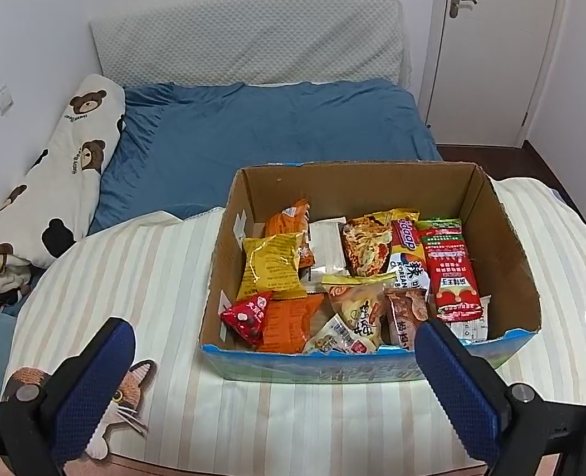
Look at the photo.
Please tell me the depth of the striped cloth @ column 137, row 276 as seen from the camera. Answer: The depth is 0.452 metres.
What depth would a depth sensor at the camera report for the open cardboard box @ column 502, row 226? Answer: It's roughly 0.360 metres from the lens.
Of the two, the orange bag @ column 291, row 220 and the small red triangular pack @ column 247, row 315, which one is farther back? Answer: the orange bag
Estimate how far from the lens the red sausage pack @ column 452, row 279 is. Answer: Maybe 0.377 metres.
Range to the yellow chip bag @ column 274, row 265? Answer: The depth is 0.402 metres.
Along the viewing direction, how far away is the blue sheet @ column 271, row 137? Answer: The depth is 1.144 metres.
